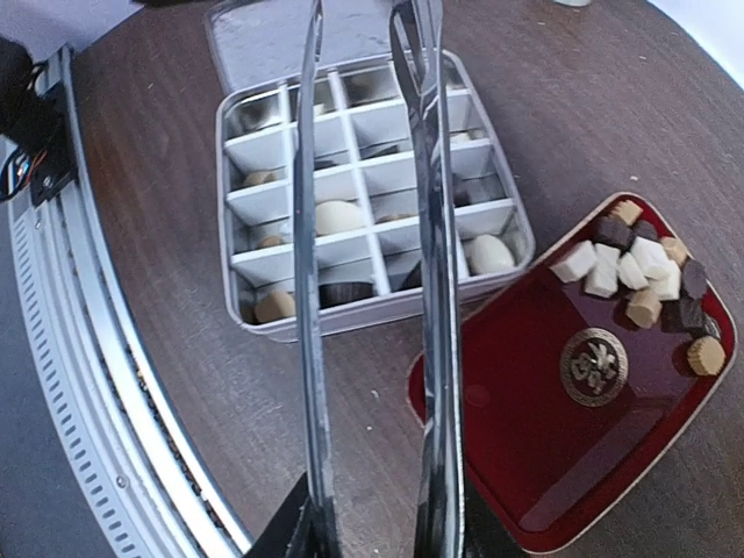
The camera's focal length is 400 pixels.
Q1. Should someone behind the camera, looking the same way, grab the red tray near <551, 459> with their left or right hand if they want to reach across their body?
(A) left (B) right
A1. (A) left

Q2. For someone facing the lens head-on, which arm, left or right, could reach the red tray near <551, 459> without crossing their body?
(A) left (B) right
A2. (A) left

